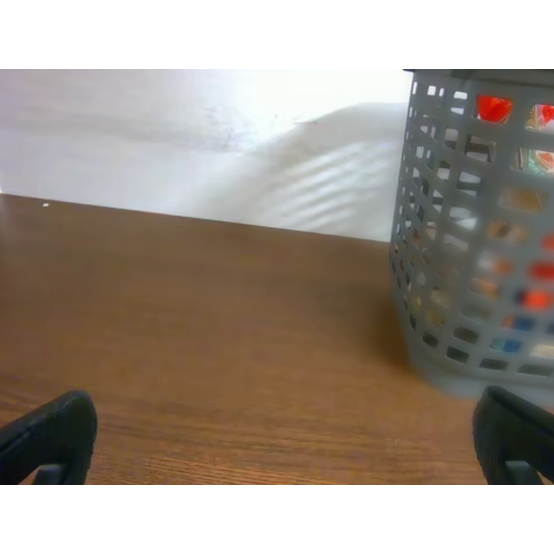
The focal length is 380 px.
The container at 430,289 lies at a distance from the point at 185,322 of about 24.4 centimeters.
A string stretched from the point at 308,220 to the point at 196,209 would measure 18.8 centimeters.
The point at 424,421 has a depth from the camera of 30.6 centimeters.
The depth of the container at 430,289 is 29.8 centimeters.
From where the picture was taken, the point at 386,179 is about 56.6 centimeters away.
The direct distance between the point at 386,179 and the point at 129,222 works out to 40.6 centimeters.
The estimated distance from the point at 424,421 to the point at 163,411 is 21.2 centimeters.
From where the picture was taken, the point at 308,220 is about 61.6 centimeters away.
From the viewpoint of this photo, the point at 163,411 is 29.8 centimeters away.
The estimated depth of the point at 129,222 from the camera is 60.3 centimeters.
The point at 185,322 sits 39.6 centimeters from the camera.
